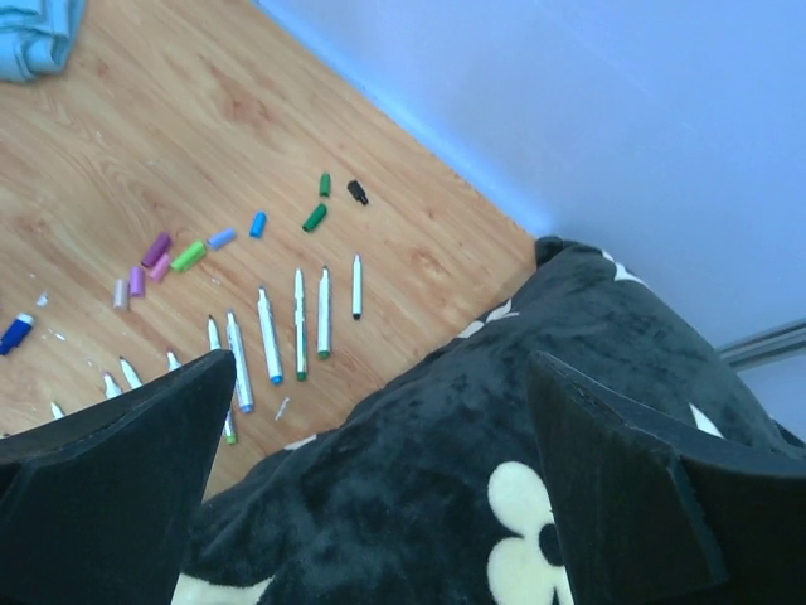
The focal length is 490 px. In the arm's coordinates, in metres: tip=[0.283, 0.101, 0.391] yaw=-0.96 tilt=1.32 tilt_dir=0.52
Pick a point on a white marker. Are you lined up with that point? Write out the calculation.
White marker: at (357, 264)
Spot straight below the gripper: (269, 471)
Gap right in the picture ≈ 0.081 m
Gap up in the picture ≈ 0.246 m
Picture right, in the arm's axes = (cos(yaw), sin(yaw)) = (cos(-0.96), sin(-0.96)) = (0.574, -0.819)
Picture up, in the arm's axes = (-sin(yaw), cos(yaw)) = (0.819, 0.574)
Move = gap right × picture right + gap up × picture up = 0.081 × (0.574, -0.819) + 0.246 × (0.819, 0.574) = (0.248, 0.075) m
Target = tip + move = (0.283, 0.101) + (0.248, 0.075) = (0.531, 0.176) m
Length of the move = √(0.248² + 0.075²) = 0.259 m
Lined up (within 0.02 m)? 0.259 ≥ 0.02, so no
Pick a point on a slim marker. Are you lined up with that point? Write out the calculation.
Slim marker: at (323, 343)
Spot straight below the gripper: (269, 471)
Gap right in the picture ≈ 0.046 m
Gap up in the picture ≈ 0.140 m
Picture right, in the arm's axes = (cos(yaw), sin(yaw)) = (cos(-0.96), sin(-0.96)) = (0.574, -0.819)
Picture up, in the arm's axes = (-sin(yaw), cos(yaw)) = (0.819, 0.574)
Move = gap right × picture right + gap up × picture up = 0.046 × (0.574, -0.819) + 0.140 × (0.819, 0.574) = (0.141, 0.043) m
Target = tip + move = (0.283, 0.101) + (0.141, 0.043) = (0.424, 0.144) m
Length of the move = √(0.141² + 0.043²) = 0.147 m
Lined up (within 0.02 m)? 0.147 ≥ 0.02, so no
